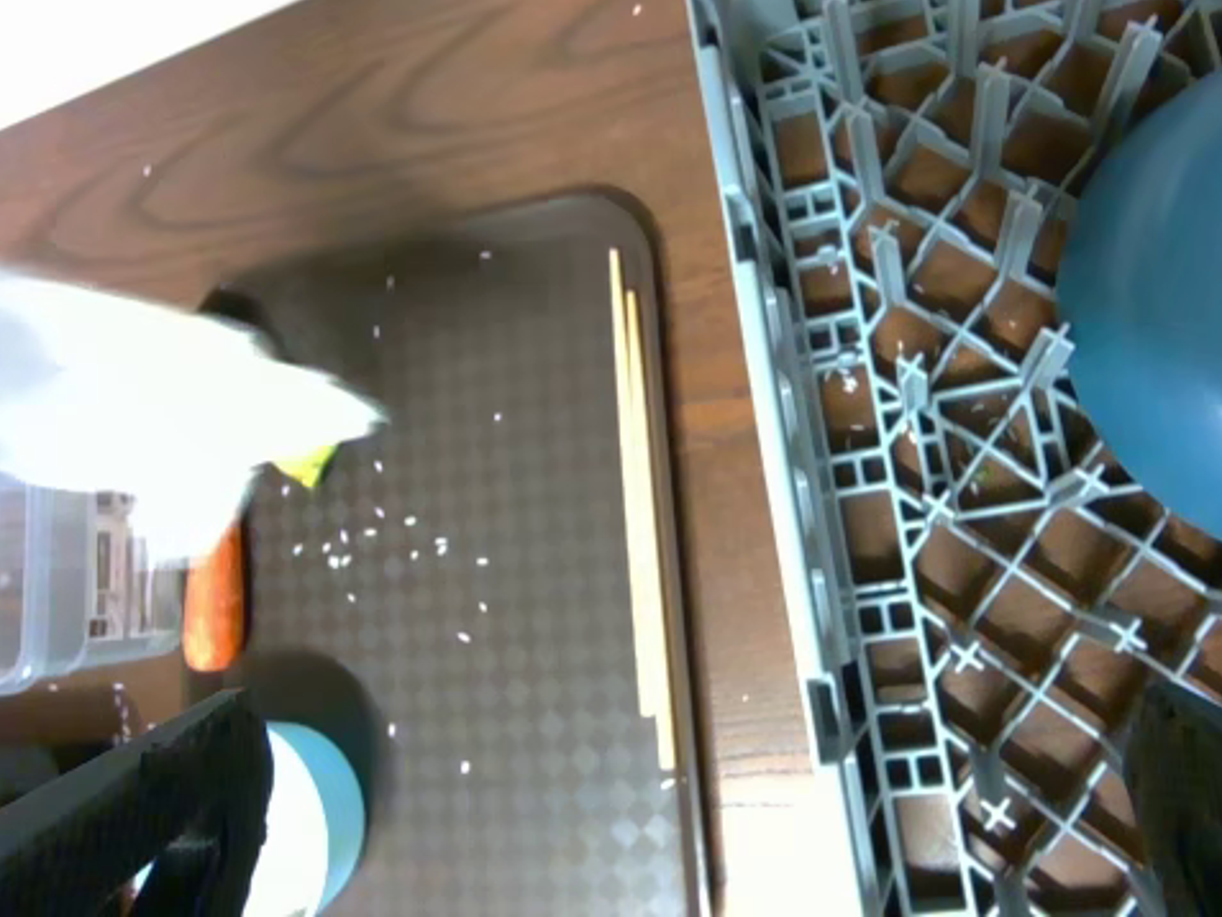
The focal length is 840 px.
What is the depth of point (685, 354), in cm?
43.1
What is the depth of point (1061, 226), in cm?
37.4
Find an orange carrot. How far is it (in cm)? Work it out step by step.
Location: (213, 605)
Edges: (213, 551), (213, 669)
Apparent span = 669 - 551 = 118 px
Actual span ≈ 6.5 cm
Depth = focal length * actual span / apparent span = 840 * 6.5 / 118 = 46.3 cm
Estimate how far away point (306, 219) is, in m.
0.509
